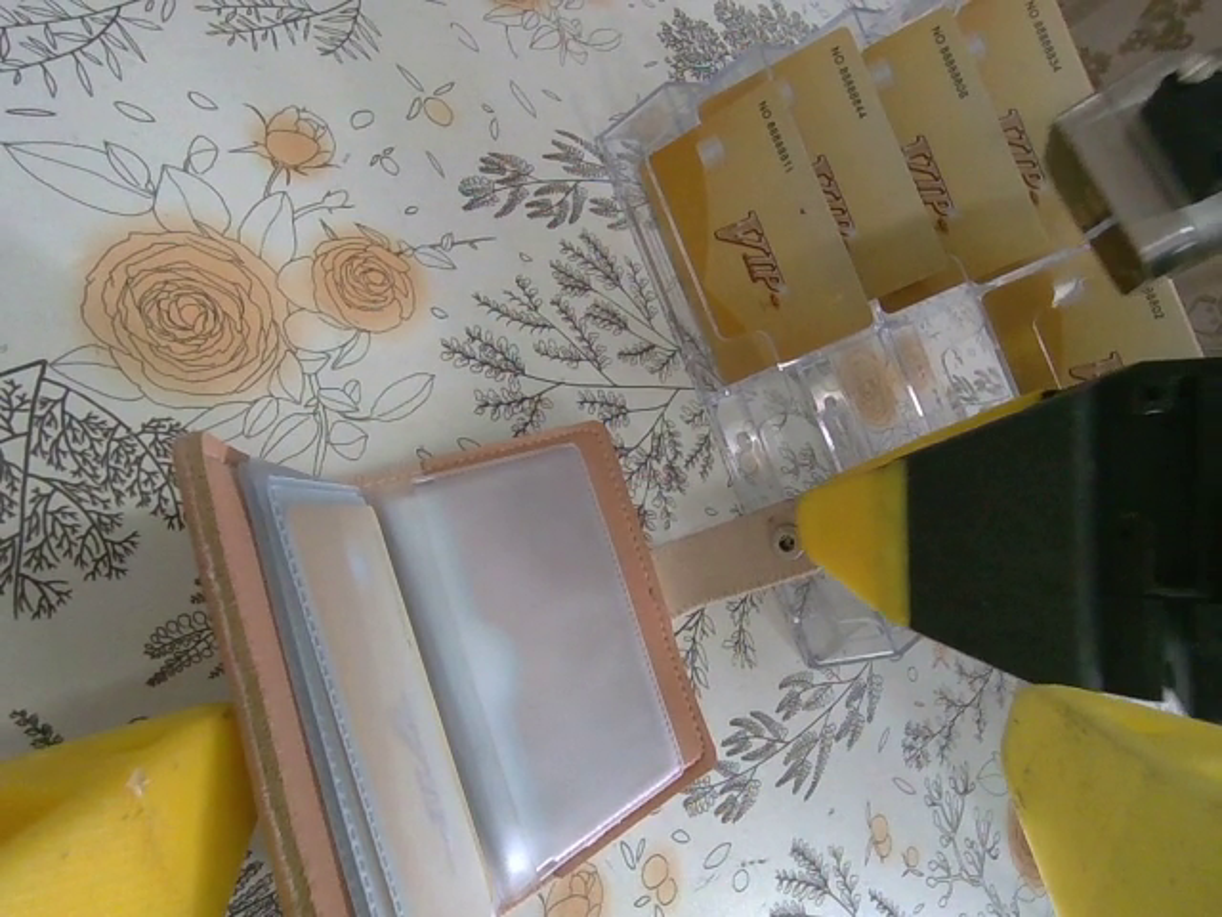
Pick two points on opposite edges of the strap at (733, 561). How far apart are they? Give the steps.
True size ~ 2.0 cm
Endpoints: (722, 524), (743, 593)
Size in pixels = sqrt((743 - 722)**2 + (593 - 524)**2) = 72 px
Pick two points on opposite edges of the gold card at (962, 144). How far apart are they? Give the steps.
True size ~ 3.2 cm
Endpoints: (909, 166), (999, 129)
Size in pixels = sqrt((999 - 909)**2 + (166 - 129)**2) = 97 px
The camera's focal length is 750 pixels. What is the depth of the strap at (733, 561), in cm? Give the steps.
Depth = focal length * true size / size in pixels = 750 * 2.0 / 72 = 20.8 cm
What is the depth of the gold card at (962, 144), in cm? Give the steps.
Depth = focal length * true size / size in pixels = 750 * 3.2 / 97 = 24.7 cm
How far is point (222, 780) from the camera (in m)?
0.086
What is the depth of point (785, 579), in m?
0.195
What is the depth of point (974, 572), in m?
0.146
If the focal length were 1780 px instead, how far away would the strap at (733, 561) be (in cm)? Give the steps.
Depth = focal length * true size / size in pixels = 1780 * 2.0 / 72 = 49.4 cm
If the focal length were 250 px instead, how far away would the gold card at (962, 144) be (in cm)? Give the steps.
Depth = focal length * true size / size in pixels = 250 * 3.2 / 97 = 8.2 cm
